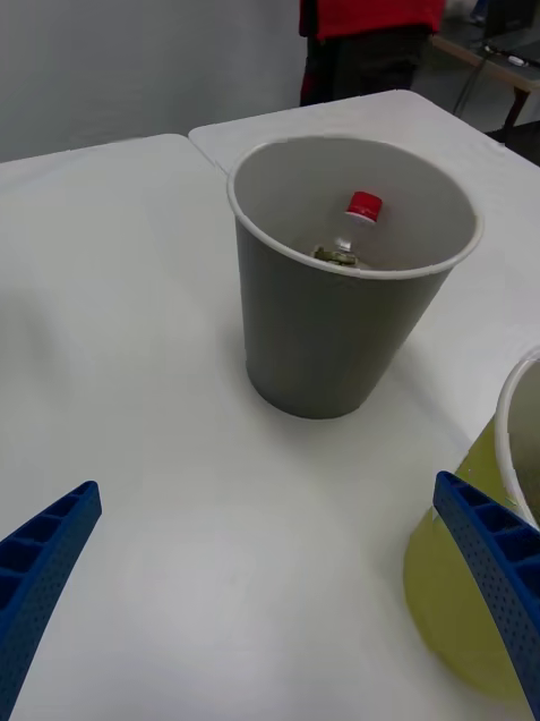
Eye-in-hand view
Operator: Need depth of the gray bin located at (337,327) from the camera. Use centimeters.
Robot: ~35.2 centimeters
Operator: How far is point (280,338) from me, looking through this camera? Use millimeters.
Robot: ~393 millimeters
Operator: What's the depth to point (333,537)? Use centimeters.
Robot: ~41.4 centimeters
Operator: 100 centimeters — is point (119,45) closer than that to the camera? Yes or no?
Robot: No
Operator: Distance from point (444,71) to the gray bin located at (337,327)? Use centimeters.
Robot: ~255.5 centimeters
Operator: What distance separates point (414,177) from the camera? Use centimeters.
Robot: ~41.9 centimeters
